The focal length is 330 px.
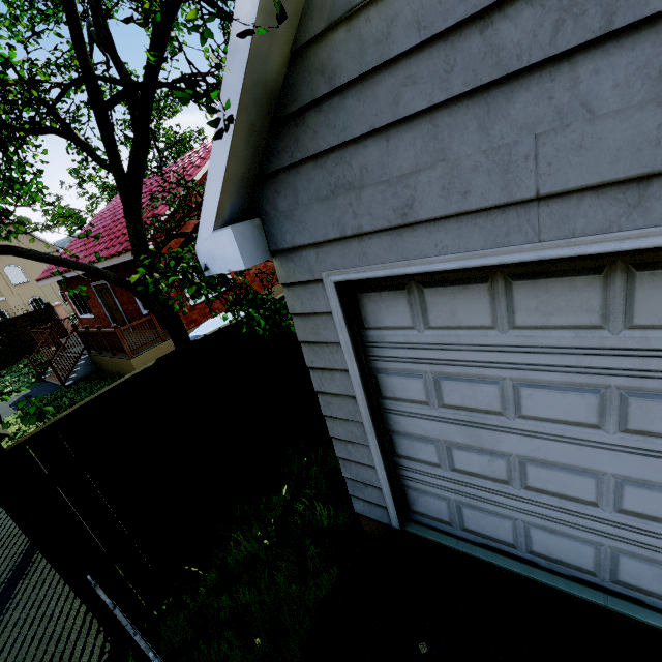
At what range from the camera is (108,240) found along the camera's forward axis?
12.2 metres

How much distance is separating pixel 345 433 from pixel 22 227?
8472 millimetres

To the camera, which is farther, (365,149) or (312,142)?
(312,142)

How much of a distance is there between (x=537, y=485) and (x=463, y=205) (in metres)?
1.95

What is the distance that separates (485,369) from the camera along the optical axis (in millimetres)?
2104

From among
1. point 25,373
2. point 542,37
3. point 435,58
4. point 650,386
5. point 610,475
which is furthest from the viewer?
point 25,373

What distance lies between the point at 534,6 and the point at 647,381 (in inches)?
68.2

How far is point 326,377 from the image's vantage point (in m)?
2.78

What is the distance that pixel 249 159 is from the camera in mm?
2121

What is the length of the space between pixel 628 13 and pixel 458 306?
4.30 feet

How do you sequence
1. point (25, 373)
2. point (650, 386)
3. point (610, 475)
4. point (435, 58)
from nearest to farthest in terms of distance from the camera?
point (435, 58) < point (650, 386) < point (610, 475) < point (25, 373)

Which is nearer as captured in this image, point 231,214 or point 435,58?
point 435,58

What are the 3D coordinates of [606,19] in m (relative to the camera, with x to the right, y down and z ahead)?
(0.96, -1.09, 1.15)

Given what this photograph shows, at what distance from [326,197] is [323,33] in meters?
0.77

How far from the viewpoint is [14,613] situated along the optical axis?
4.08m

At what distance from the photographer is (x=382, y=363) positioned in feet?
8.36

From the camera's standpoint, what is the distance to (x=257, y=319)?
2.23 metres

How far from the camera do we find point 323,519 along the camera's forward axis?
13.0 ft

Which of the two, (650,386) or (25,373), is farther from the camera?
(25,373)

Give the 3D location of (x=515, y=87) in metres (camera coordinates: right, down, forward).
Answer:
(0.76, -1.01, 1.37)

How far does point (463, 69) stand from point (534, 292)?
1.10 metres

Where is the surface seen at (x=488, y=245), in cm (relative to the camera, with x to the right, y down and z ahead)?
(79, -43, 166)

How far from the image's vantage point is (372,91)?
5.45 feet
